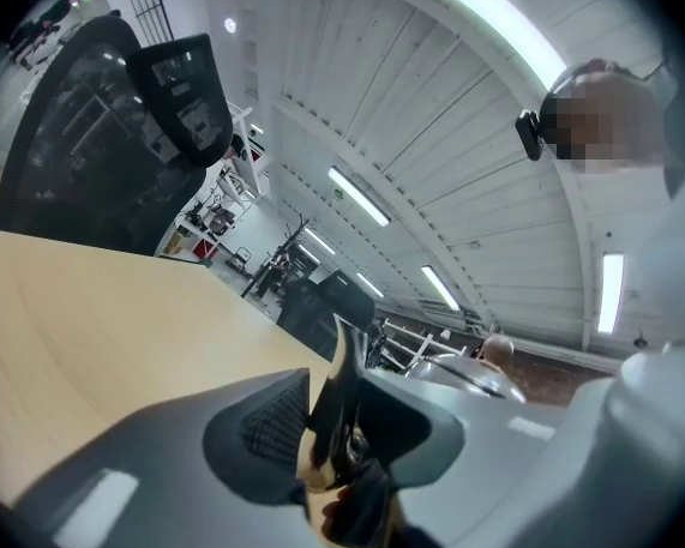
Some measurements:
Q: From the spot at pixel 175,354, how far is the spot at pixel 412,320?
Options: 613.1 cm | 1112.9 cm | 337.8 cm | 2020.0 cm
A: 337.8 cm
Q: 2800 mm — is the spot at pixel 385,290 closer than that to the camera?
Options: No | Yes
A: No
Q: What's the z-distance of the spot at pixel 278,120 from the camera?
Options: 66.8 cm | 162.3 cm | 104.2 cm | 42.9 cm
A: 162.3 cm
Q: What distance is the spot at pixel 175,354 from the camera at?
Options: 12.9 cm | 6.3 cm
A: 12.9 cm
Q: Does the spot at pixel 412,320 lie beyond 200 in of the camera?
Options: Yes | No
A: No
